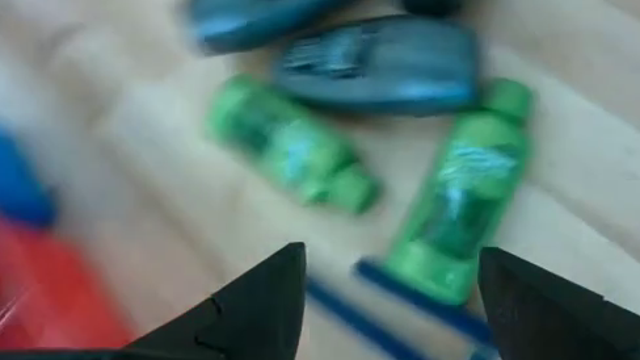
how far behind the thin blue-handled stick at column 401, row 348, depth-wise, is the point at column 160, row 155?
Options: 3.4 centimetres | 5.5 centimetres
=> 5.5 centimetres
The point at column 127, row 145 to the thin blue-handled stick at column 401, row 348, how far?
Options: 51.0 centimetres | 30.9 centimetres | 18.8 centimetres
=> 18.8 centimetres
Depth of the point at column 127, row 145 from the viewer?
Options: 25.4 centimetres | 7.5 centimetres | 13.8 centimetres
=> 25.4 centimetres
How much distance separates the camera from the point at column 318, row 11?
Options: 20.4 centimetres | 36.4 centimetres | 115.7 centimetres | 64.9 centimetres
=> 20.4 centimetres
